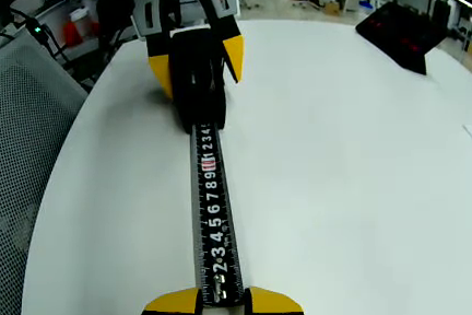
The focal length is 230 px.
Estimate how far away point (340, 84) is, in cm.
26.4
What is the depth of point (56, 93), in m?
0.271
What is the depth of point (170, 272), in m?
0.136
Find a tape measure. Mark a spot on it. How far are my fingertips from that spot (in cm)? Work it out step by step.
Where the fingertips would meet: pixel (230, 279), depth ≈ 12.5 cm
Tape measure: pixel (219, 276), depth ≈ 12.2 cm
Ahead = object depth − fingertip depth = 12.2 − 12.5 = -0.3 cm
Right of the fingertips ≈ -0.7 cm
Down from the fingertips ≈ -0.4 cm
Distance = √(ahead² + right² + down²) = √((-0.3)² + (-0.7)² + (-0.4)²) = 0.9 cm
